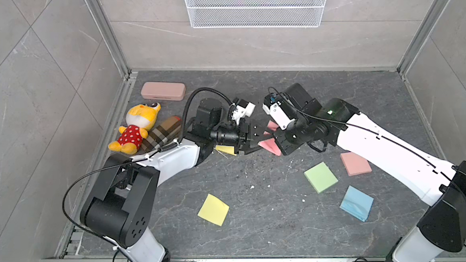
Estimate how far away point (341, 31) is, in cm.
113.3
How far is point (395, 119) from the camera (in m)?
1.086
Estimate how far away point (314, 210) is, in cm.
86.7
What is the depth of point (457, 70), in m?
0.977
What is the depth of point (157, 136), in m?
0.989
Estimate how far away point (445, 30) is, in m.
1.014
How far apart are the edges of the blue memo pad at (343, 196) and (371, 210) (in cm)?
8.5
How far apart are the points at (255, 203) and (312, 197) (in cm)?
17.9
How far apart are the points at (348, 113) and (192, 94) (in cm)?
41.2
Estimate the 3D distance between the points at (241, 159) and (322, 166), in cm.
26.6
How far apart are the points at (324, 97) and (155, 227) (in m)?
0.742
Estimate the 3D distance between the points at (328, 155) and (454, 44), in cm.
56.4
